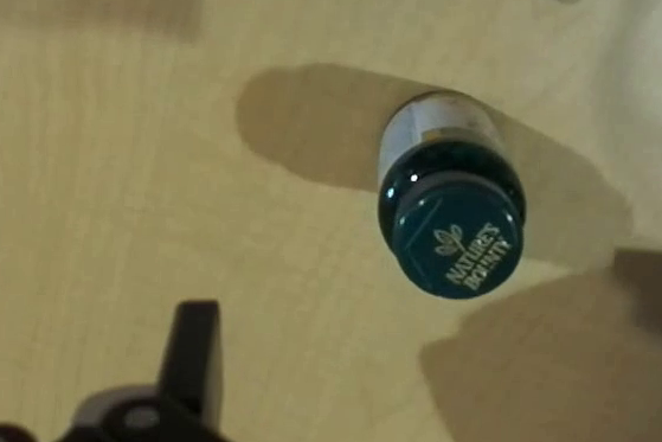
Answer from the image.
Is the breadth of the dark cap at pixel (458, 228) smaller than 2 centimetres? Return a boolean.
false
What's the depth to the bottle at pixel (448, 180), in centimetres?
About 27 centimetres.
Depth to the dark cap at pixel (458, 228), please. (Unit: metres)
I'd estimate 0.27 metres.
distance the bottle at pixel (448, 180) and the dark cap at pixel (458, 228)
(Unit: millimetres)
It's about 15 millimetres.
